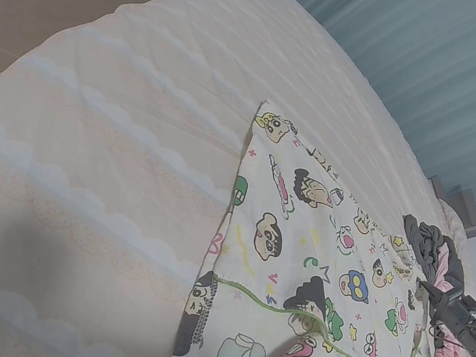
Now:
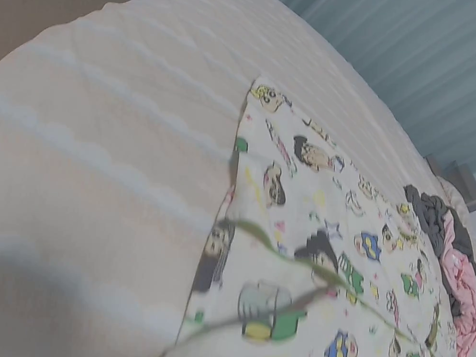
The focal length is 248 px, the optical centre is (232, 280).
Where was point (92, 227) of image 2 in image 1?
[79, 288]
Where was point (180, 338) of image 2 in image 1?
out of view
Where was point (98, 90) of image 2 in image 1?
[93, 120]
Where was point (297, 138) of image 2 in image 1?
[299, 171]
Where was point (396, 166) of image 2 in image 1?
[399, 193]
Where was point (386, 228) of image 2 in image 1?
[378, 263]
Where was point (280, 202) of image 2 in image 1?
[276, 254]
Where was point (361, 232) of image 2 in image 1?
[349, 271]
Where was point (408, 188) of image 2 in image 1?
[407, 217]
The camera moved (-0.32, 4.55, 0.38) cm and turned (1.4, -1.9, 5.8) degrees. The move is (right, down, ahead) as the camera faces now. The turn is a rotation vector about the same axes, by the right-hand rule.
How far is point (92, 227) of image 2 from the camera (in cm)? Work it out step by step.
Same point in image 1: (79, 288)
Lens distortion: too large to triangulate
Estimated depth ≈ 12.5 cm
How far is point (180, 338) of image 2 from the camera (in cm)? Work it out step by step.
Same point in image 1: out of view, so can't triangulate
Estimated depth ≈ 13.6 cm
